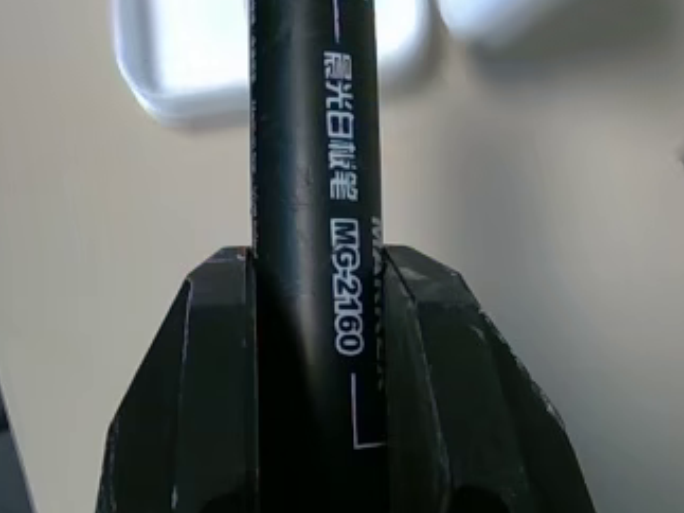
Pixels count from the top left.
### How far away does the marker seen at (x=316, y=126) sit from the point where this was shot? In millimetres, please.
Its depth is about 112 mm.

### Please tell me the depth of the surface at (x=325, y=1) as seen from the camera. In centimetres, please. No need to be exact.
It's about 11 cm away.

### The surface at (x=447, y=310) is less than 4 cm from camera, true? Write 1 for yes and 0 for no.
0

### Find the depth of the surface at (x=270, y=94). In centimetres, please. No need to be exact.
Estimated at 11 cm.

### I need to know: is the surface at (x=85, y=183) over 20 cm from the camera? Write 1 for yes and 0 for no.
1

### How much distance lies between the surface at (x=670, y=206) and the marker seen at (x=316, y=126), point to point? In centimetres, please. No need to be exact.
That's roughly 15 cm.

